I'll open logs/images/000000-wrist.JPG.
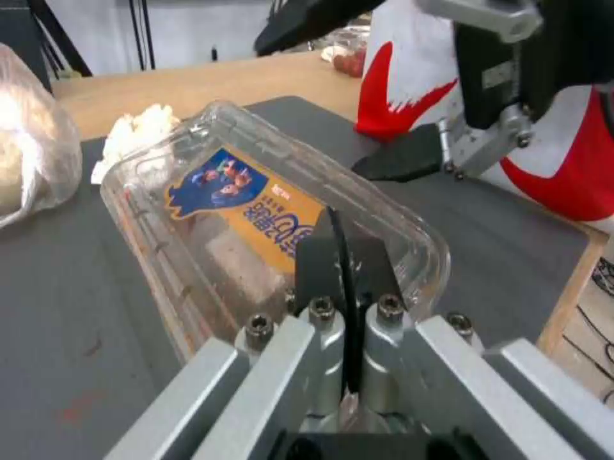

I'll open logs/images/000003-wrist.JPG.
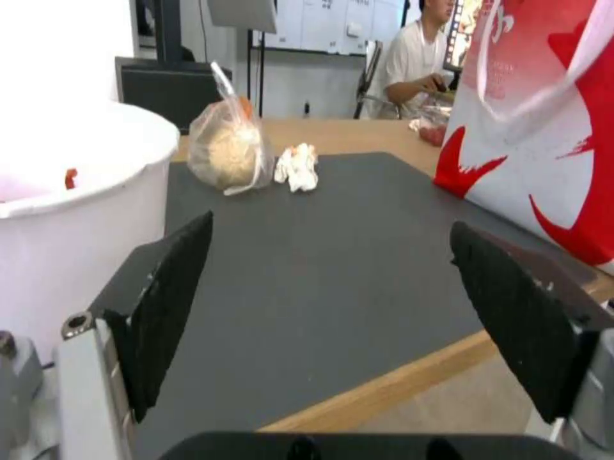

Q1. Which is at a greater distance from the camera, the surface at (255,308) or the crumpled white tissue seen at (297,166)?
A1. crumpled white tissue seen at (297,166)

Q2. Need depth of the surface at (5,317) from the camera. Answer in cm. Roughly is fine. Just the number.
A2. 16

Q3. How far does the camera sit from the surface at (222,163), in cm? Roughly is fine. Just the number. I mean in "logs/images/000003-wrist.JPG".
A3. 39

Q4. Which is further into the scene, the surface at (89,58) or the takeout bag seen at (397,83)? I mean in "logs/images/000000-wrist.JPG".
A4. surface at (89,58)

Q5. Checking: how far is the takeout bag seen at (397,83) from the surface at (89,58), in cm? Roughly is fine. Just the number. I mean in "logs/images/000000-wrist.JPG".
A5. 281

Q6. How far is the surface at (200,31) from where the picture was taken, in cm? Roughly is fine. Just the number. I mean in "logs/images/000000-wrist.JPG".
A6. 281

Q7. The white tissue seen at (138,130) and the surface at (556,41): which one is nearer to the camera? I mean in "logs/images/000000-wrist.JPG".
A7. surface at (556,41)

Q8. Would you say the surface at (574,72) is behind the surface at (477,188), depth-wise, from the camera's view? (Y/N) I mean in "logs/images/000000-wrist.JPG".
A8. N.

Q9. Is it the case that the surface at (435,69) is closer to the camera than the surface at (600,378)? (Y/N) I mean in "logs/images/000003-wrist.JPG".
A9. N.

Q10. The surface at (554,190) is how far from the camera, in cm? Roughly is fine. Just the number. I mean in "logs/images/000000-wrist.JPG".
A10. 26

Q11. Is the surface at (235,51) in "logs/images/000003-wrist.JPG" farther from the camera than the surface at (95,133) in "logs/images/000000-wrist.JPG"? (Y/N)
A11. Y.

